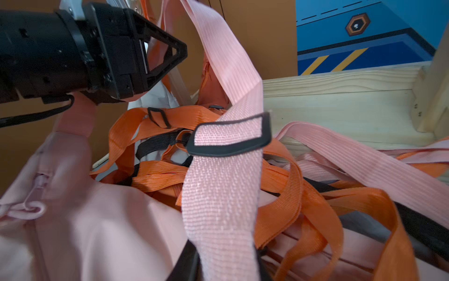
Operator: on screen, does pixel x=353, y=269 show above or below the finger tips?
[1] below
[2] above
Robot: 1
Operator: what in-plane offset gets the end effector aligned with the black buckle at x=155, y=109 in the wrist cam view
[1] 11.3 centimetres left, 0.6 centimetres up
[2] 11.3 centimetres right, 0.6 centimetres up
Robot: 1
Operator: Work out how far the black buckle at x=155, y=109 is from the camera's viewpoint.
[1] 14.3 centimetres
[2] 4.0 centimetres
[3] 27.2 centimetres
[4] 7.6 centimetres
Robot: 3
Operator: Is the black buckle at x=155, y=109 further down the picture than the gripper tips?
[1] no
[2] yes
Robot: 1
